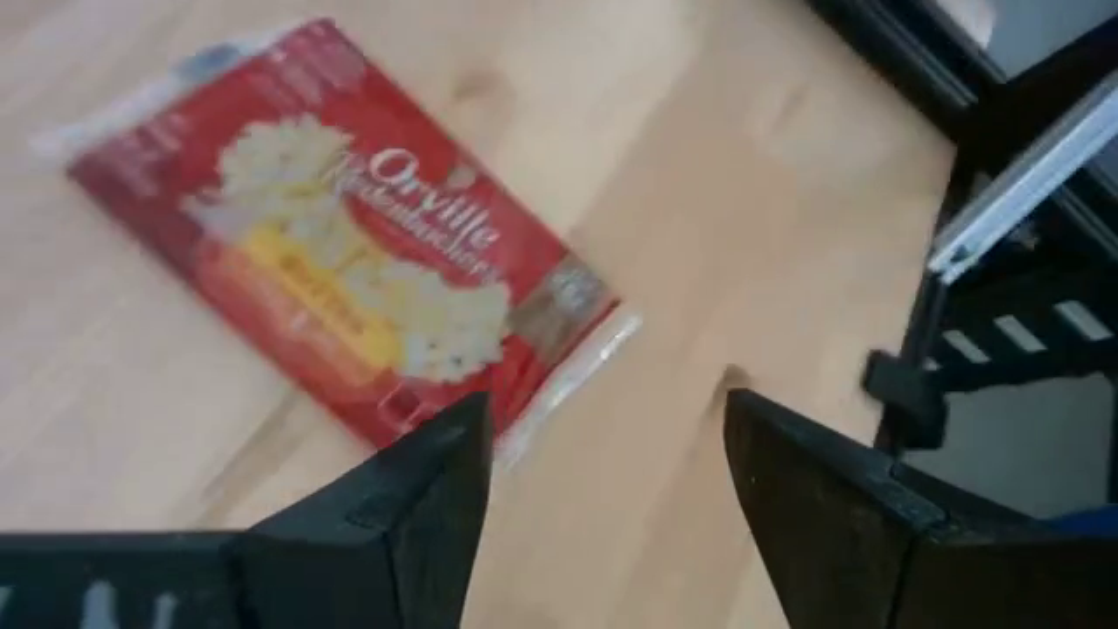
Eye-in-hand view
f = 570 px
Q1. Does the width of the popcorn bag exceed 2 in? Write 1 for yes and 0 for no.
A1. 1

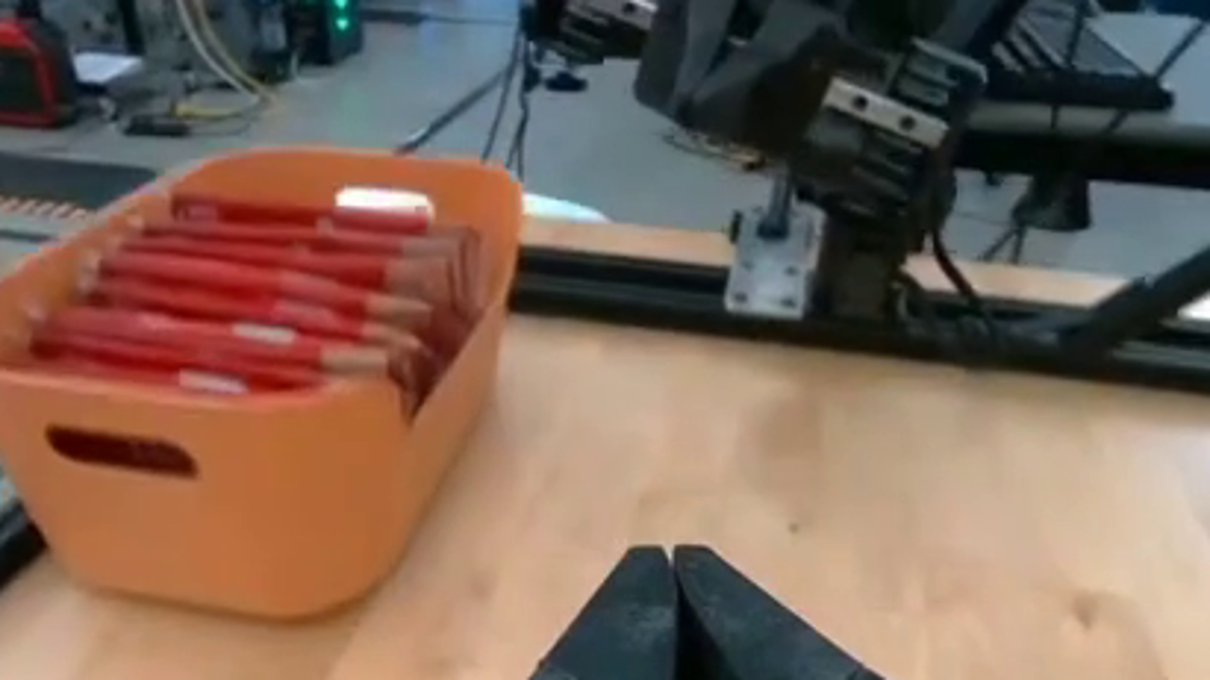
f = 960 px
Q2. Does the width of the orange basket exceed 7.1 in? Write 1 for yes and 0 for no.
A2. 1

